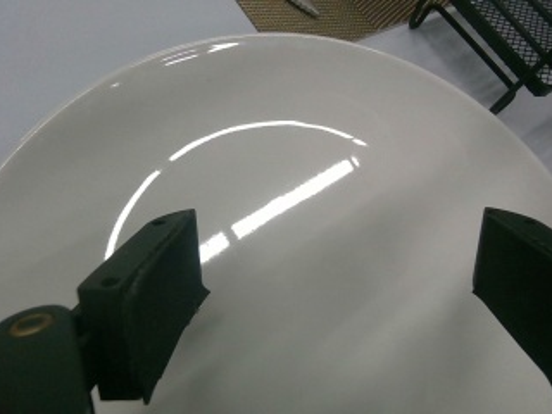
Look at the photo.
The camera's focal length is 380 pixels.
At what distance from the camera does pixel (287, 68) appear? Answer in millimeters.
149 mm

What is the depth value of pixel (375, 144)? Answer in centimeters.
15.4 cm

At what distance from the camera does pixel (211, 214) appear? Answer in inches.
5.5 in

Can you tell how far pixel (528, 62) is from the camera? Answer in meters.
0.154 m

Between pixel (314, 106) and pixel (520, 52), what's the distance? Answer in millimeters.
96 mm

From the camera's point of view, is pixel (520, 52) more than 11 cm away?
yes

